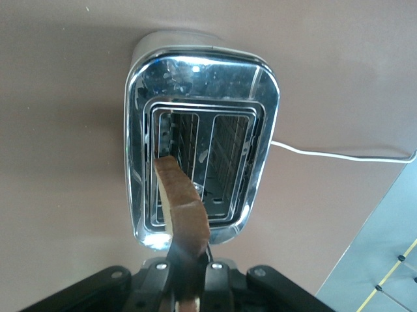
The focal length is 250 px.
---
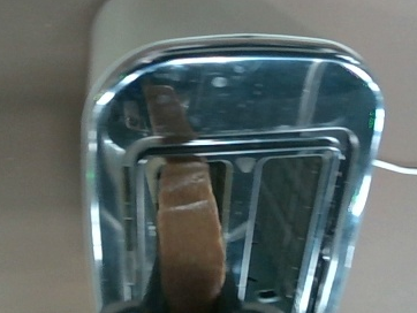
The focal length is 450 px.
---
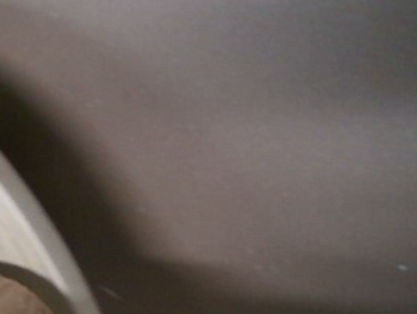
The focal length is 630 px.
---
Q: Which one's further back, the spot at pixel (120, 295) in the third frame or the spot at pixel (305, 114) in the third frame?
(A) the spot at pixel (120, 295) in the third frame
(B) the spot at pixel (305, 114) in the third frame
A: A
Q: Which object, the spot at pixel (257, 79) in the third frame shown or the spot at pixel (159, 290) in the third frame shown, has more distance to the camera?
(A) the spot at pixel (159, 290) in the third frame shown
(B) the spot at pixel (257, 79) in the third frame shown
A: A
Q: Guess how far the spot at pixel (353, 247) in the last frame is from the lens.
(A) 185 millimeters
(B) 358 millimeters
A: A
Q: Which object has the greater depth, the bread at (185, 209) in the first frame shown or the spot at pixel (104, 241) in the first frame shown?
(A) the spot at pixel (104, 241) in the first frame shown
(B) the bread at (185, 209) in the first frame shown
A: A
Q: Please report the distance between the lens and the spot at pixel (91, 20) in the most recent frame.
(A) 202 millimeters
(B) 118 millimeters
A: A
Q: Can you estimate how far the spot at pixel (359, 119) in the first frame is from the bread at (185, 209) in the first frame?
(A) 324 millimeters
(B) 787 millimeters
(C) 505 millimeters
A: C
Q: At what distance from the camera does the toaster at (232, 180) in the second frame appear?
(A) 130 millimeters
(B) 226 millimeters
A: B
